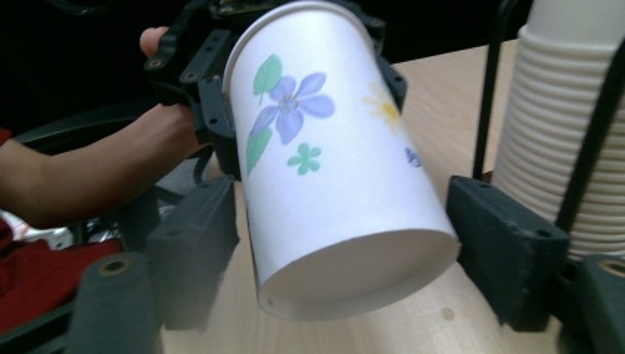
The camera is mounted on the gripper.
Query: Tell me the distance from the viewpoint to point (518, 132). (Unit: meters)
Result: 0.150m
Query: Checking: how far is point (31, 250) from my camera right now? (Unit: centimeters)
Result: 26.5cm
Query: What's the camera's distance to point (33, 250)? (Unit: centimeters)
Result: 26.5cm
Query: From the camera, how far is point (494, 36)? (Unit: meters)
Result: 0.156m
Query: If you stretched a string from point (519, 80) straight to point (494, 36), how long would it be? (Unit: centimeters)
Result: 2.8cm
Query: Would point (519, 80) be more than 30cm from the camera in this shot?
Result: no
